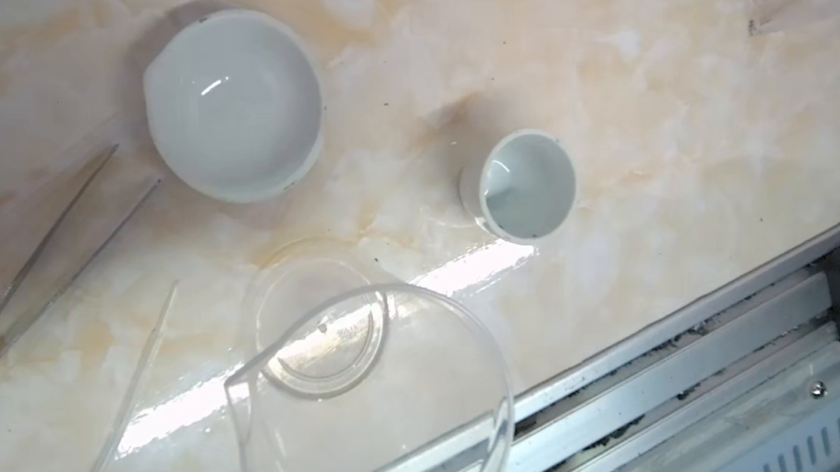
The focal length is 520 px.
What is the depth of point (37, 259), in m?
0.20
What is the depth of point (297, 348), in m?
0.23
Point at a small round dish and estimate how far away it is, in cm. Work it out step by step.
Pixel: (232, 87)
Endpoints: (148, 119), (321, 94)
Apparent size = √((321 - 148)² + (119 - 94)²) = 175 px
Real size ≈ 6.5 cm
Distance = focal length · real size / apparent size = 520 · 6.5 / 175 = 19.3 cm
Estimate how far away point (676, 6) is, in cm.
25.7
